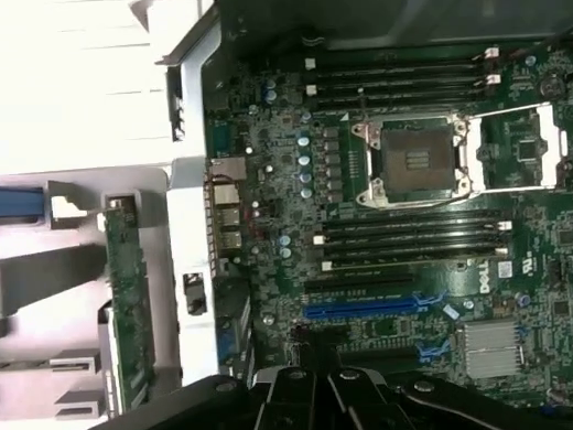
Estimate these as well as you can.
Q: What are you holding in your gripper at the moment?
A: Nothing that I can see.
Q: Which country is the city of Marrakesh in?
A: Marrakesh is in Morocco.
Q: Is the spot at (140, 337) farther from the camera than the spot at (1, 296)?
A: yes
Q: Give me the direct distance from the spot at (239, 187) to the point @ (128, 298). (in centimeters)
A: 11 centimetres
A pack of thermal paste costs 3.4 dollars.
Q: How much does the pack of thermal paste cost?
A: The pack of thermal paste costs 3.4 dollars.
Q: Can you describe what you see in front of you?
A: I'm looking at a green Dell computer motherboard inside a metal case, with its processor socket cover open and several memory slots beside the socket. To the left of the case, another green circuit board lies in a pale tray. The dark fingers of my gripper show along the bottom edge.
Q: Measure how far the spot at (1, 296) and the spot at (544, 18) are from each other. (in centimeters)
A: 39 centimetres
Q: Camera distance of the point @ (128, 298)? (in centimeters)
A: 31 centimetres
